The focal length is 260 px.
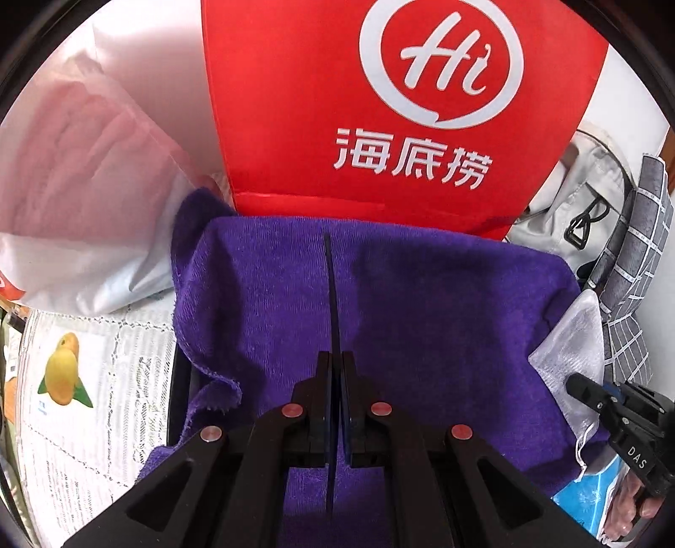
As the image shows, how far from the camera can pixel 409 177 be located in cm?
13.9

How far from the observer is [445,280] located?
190mm

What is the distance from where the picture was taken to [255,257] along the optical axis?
166 millimetres

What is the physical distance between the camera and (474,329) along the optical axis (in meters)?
0.177

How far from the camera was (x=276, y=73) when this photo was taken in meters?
0.084

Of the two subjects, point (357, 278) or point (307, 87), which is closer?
point (307, 87)

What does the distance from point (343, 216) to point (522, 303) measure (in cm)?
17.4

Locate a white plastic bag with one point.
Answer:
[85, 190]

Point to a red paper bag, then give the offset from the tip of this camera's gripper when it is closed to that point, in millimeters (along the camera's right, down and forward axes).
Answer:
[380, 106], offset (23, -125, -30)

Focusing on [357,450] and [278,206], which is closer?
[357,450]

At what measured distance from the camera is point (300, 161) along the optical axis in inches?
5.20

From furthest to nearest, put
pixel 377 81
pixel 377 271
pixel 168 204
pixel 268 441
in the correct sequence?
pixel 377 271 > pixel 168 204 > pixel 377 81 > pixel 268 441

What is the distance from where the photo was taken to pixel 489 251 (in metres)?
0.180

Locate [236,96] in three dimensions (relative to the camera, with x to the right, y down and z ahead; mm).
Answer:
(-47, -96, 93)

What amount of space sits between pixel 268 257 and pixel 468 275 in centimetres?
15.4

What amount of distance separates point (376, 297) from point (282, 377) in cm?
8.3

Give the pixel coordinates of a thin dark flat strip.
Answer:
[333, 295]

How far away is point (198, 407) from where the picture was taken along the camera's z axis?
3.96 inches

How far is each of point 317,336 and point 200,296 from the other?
3.01 inches

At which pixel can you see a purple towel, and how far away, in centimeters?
(422, 304), 18.1 centimeters

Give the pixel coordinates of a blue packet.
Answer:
[591, 502]

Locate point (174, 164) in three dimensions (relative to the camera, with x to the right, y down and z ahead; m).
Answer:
(-0.102, -0.082, 0.128)
